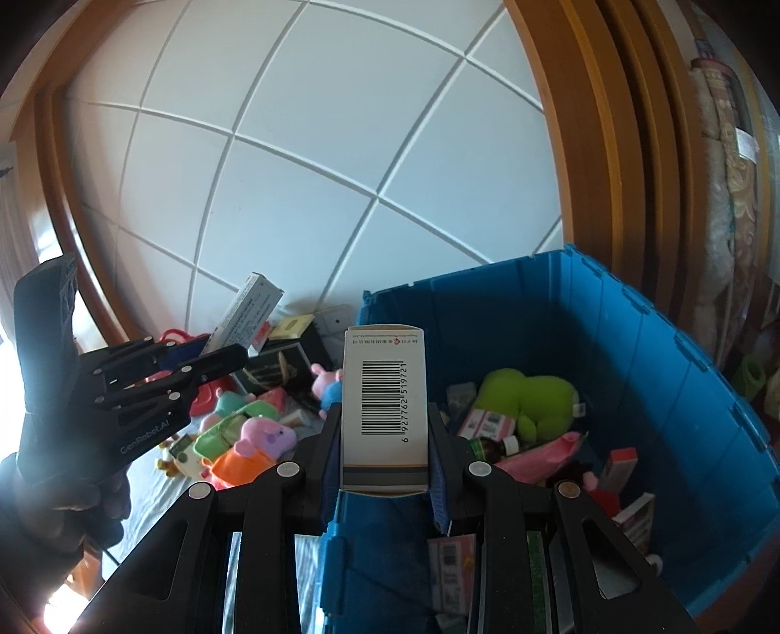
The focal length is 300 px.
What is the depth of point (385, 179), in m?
0.603
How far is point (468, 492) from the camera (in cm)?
7.0
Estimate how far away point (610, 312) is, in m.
0.346
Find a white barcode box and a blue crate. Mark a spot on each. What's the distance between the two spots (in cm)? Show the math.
White barcode box: pixel (385, 399), depth: about 10.3 cm
Blue crate: pixel (556, 313), depth: about 49.6 cm
Gap in the image plane: about 31.6 cm
Depth gap = 49.6 - 10.3 = 39.3 cm
Distance = sqrt(gap in the image plane^2 + depth gap^2) = sqrt(31.6^2 + 39.3^2) = 50.4 cm
